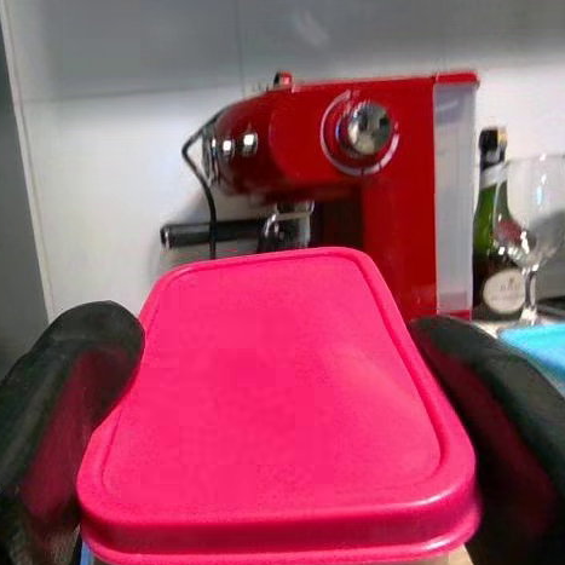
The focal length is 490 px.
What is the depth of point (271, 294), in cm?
12.4
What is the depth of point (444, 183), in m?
0.461
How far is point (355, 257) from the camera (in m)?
0.134
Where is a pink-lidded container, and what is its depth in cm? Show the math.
Location: (283, 440)
Endpoints: (109, 416), (454, 412)
Apparent size = sqrt((454 - 109)^2 + (416 - 412)^2) = 345 px
Physical size: about 5.6 cm
Distance = focal length * physical size / apparent size = 490 * 5.6 / 345 = 8.0 cm
